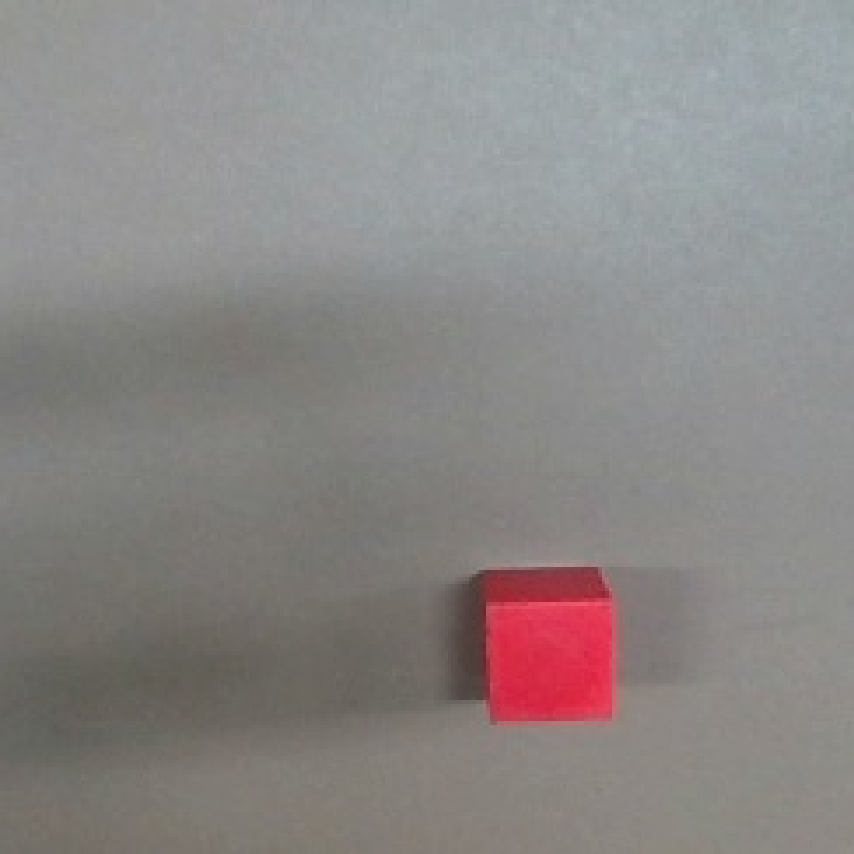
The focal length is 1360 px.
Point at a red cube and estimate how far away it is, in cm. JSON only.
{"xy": [551, 635], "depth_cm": 37.6}
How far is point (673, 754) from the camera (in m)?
0.419
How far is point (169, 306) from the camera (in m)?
0.386
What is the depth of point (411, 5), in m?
0.366
